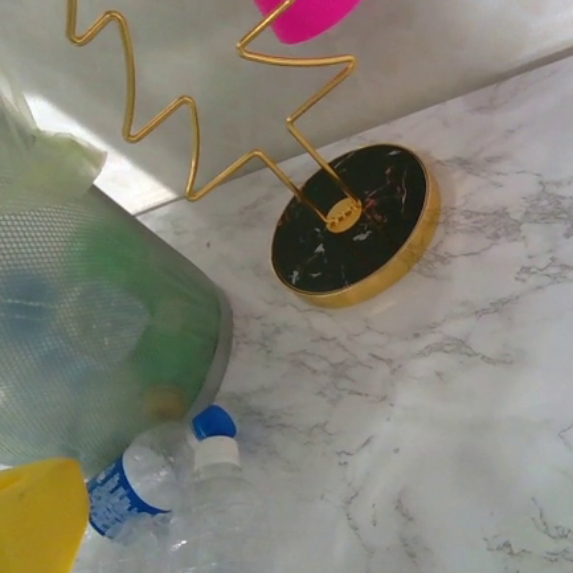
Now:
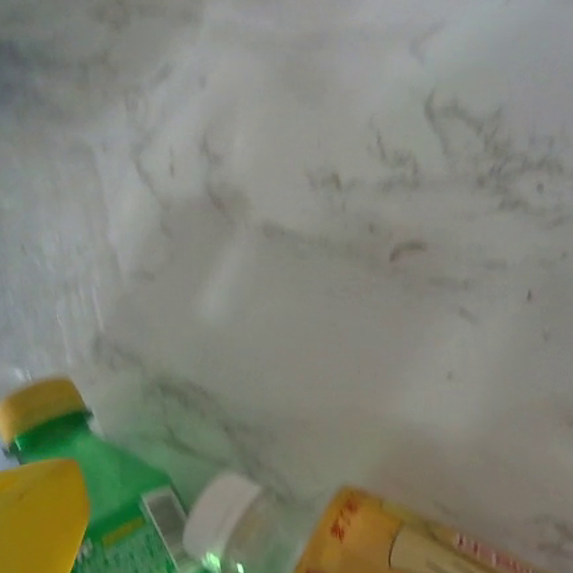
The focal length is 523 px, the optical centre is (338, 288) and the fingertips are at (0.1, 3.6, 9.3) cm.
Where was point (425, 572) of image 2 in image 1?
out of view
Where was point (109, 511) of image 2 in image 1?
out of view
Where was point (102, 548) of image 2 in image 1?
out of view
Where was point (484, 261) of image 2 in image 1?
out of view
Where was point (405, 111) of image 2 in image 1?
[561, 491]
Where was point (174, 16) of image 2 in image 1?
[374, 397]
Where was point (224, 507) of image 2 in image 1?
out of view
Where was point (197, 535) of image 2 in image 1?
out of view
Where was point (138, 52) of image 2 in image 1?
[348, 423]
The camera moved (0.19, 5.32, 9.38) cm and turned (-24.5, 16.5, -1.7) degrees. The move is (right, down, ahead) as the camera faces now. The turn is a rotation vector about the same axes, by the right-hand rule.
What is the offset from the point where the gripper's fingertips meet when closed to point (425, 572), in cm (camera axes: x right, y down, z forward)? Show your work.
Same point in image 1: out of view, so can't triangulate
Estimated depth ≈ 14.1 cm
Right of the camera = (x - centre x) × depth / focal length = (425 - 338) × 14.1 / 523 = 2.3 cm
Down from the camera = (y - centre y) × depth / focal length = (572 - 288) × 14.1 / 523 = 7.7 cm
From the fingertips = (right, down, depth) - fingertips = (2.3, 7.7, 14.1) - (0.1, 3.6, 9.3) = (2.2, 4.1, 4.8) cm
Would closing now pinch that exact spot? no
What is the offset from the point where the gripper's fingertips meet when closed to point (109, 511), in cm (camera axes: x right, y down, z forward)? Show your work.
Same point in image 1: out of view, so can't triangulate
Estimated depth ≈ 17.0 cm
Right of the camera = (x - centre x) × depth / focal length = (109 - 338) × 17.0 / 523 = -7.4 cm
Down from the camera = (y - centre y) × depth / focal length = (511 - 288) × 17.0 / 523 = 7.2 cm
From the fingertips = (right, down, depth) - fingertips = (-7.4, 7.2, 17.0) - (0.1, 3.6, 9.3) = (-7.5, 3.6, 7.7) cm
Would closing now pinch that exact spot? no
